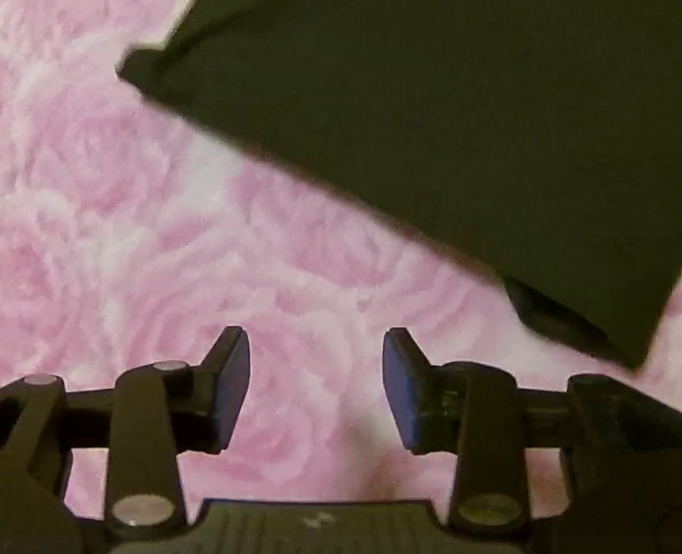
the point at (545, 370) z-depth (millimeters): 232
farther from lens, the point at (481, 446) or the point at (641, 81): point at (641, 81)
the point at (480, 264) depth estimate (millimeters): 247
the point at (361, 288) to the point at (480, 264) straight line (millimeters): 53
